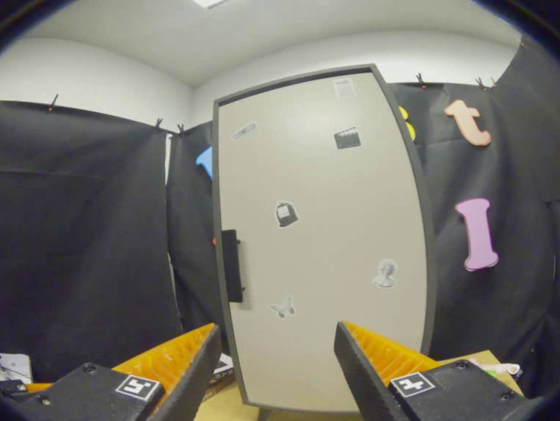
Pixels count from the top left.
### Pixel <467, 157> is how far from the camera? No need to be exact.
approx. 0.74 meters

### distance from camera to pixel <280, 96>? No need to be exact.
approx. 0.41 meters

### If you measured from the camera, how much farther would pixel <126, 332> be than pixel <321, 145>? No need to be exact.
approx. 0.38 meters

### From this vantage point, how far off is pixel <284, 405>? No need to be exact.
approx. 0.30 meters

### Can you measure pixel <455, 148> to pixel <321, 145>? No need to be exact.
approx. 0.81 meters

### Q: distance between pixel <126, 332> and pixel <405, 226>? No need to be exact.
approx. 1.10 meters

### I need the actual distance from pixel <467, 157> to pixel <280, 96>, not the on-screen one. No need to be exact.
approx. 0.84 meters

### distance from camera to pixel <405, 226>? No need to be exact.
approx. 0.29 meters

